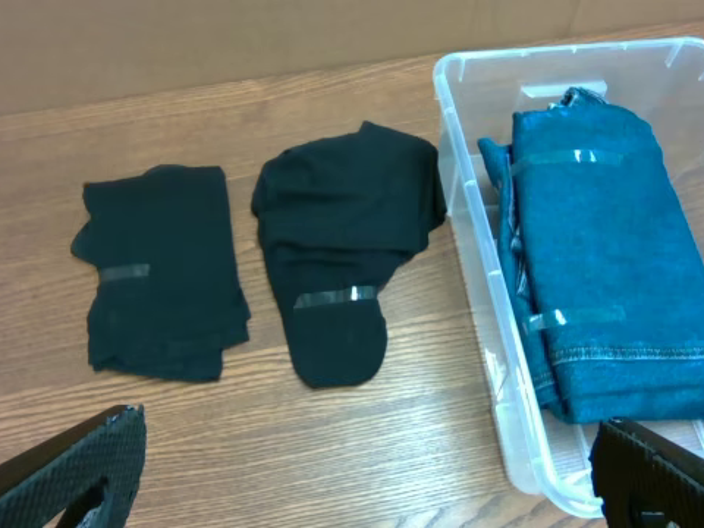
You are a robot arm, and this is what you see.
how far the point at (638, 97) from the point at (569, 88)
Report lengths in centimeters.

Approximately 9.6cm.

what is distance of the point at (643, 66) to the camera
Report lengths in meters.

Approximately 0.457m.

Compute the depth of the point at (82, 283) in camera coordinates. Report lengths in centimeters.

Approximately 48.9cm.

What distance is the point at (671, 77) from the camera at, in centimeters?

Approximately 46.4cm.

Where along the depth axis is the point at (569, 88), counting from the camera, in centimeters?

Approximately 45.3cm.

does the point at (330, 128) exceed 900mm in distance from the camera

No.

